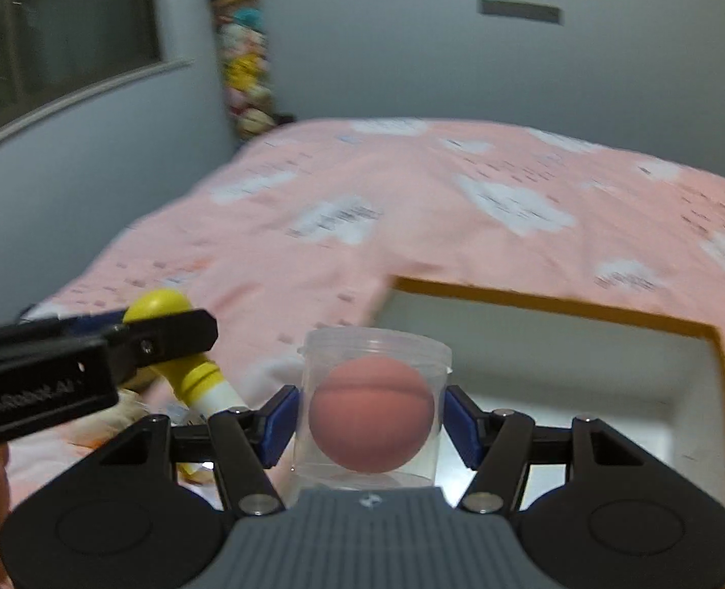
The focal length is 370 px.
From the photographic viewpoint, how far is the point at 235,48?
1.69m

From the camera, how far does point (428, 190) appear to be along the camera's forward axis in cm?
63.4

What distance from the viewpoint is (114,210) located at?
139.7 cm

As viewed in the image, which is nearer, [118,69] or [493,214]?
[493,214]

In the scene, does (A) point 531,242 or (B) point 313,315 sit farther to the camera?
(A) point 531,242

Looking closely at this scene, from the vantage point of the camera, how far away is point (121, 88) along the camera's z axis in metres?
1.26

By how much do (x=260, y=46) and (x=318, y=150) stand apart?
1.38m

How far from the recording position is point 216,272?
58.8 cm

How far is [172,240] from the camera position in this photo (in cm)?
69.7

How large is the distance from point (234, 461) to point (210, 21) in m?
2.37

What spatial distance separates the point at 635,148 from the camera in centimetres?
160.3

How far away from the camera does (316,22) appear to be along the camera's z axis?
1691 millimetres

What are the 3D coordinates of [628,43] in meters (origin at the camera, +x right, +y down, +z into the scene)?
(1.343, -1.304, 1.272)

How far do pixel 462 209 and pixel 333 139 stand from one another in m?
0.63

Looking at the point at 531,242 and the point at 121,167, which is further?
the point at 121,167

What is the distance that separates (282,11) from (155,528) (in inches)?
91.80

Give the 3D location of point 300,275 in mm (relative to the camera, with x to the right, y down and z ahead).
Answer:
(-92, -29, 564)

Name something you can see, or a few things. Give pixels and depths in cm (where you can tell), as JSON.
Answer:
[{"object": "orange-rimmed open box", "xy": [556, 304], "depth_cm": 27.6}, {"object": "pink bedspread", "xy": [429, 204], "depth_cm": 61.1}, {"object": "clear plastic jar", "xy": [372, 397]}]
